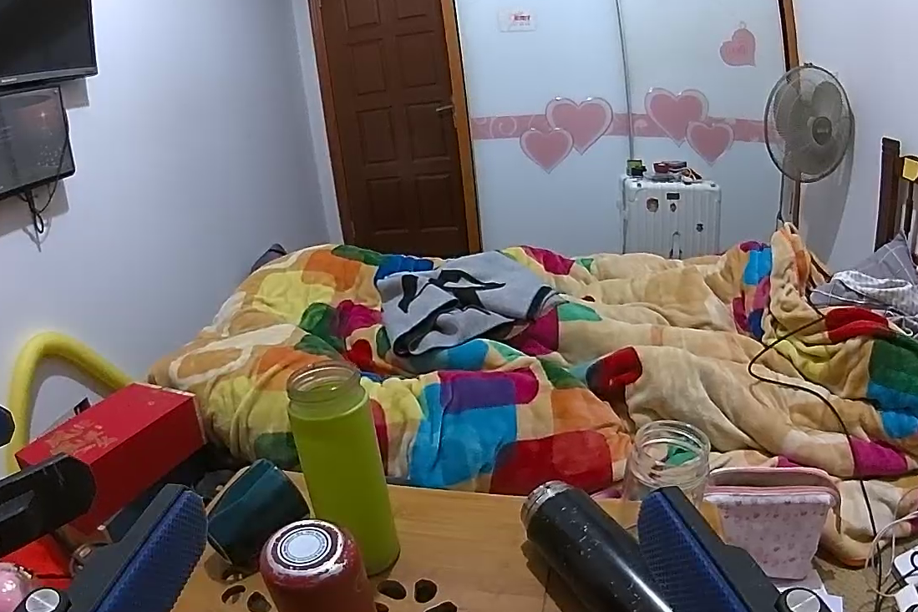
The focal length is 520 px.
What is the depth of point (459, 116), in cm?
209.5
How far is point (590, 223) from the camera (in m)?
2.176
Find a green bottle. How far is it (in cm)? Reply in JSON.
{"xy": [329, 406], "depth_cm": 35.6}
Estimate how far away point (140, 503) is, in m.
0.665
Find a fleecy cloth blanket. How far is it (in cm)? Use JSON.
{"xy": [594, 371], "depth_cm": 78.1}
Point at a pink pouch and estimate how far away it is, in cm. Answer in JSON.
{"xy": [774, 511], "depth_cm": 47.6}
